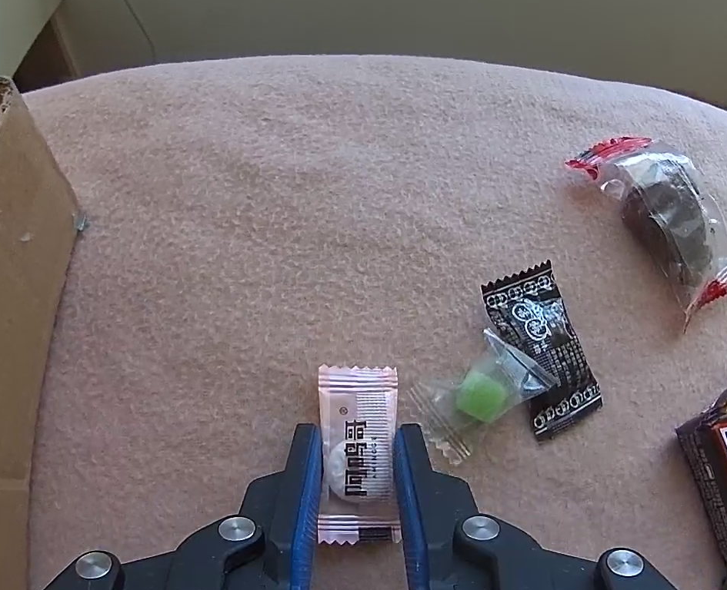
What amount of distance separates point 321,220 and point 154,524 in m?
0.107

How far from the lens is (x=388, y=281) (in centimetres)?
14.7

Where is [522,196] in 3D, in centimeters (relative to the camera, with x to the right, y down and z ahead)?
(6.0, -3.8, 16.9)

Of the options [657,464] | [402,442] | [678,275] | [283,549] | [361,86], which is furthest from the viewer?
[361,86]

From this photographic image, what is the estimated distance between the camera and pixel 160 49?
1.705ft

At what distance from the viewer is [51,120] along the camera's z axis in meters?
0.165

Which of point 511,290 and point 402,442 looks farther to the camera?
point 511,290

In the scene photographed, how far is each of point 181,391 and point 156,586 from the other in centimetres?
6.8

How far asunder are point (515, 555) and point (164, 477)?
0.093m

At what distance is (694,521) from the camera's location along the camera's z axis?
12.2 centimetres

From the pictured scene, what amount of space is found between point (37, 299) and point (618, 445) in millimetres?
185

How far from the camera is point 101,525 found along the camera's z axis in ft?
0.346

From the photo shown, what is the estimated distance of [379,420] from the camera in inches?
4.69

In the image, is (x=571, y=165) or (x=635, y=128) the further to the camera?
(x=635, y=128)

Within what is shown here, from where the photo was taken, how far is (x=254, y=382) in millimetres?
129

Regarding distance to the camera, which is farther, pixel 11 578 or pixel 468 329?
pixel 468 329

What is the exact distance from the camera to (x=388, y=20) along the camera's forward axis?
0.538 metres

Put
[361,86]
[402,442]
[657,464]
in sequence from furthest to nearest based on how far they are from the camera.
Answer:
[361,86]
[657,464]
[402,442]

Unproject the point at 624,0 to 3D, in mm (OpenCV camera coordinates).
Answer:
(370, -424, 502)

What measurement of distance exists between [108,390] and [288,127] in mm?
114

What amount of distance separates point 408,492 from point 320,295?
7.0 cm

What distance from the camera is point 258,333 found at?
13.5 centimetres

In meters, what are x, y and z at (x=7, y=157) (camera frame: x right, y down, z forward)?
(-0.091, -0.036, 0.092)
